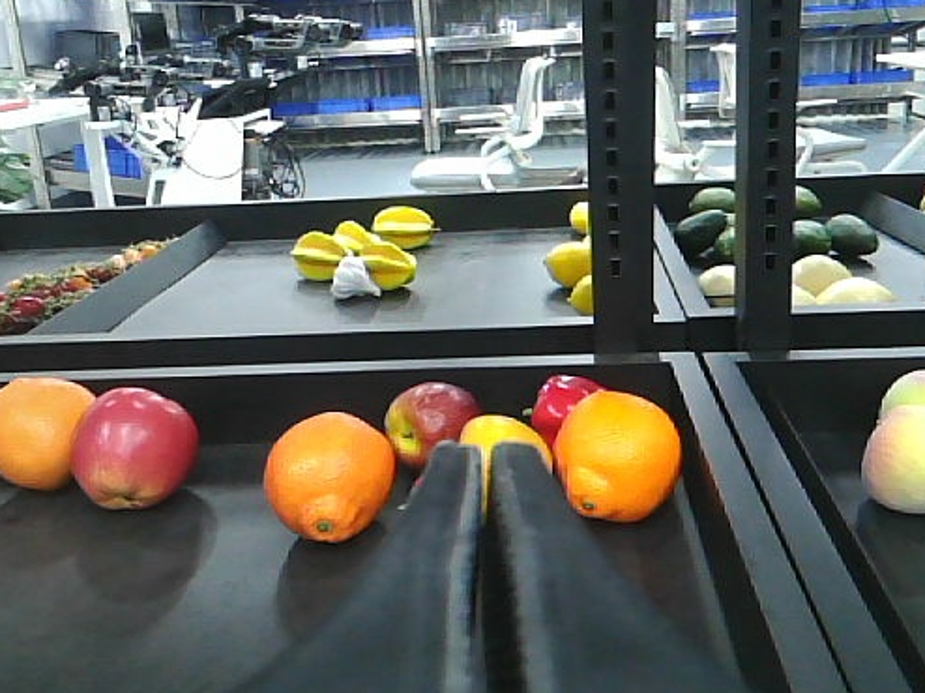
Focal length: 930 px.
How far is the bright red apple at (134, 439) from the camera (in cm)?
72.1
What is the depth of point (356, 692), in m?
0.07
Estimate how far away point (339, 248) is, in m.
1.35
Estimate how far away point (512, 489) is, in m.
0.10
